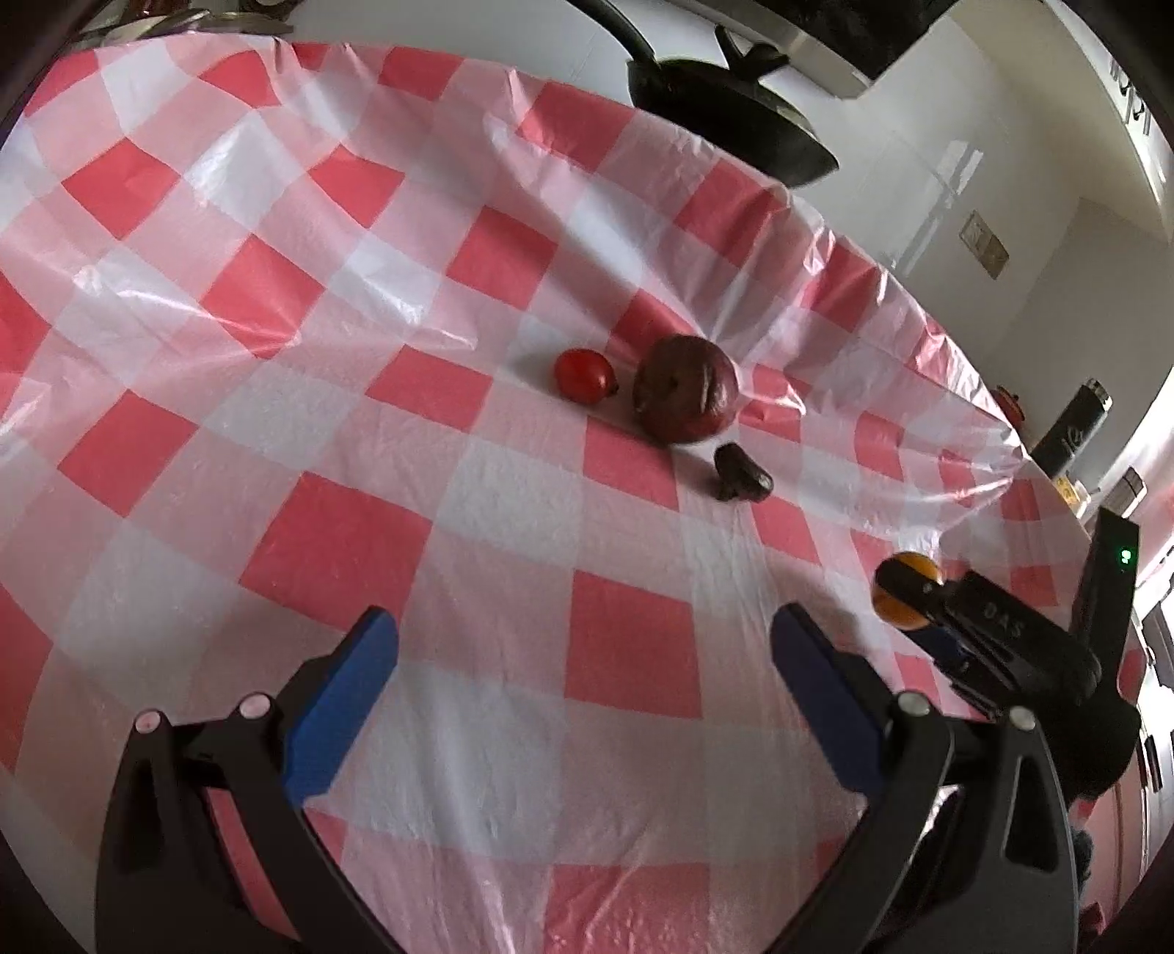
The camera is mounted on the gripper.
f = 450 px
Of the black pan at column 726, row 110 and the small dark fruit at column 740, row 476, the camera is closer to the small dark fruit.
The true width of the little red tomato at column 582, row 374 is 3cm.
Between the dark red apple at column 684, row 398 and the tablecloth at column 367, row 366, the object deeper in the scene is the dark red apple.
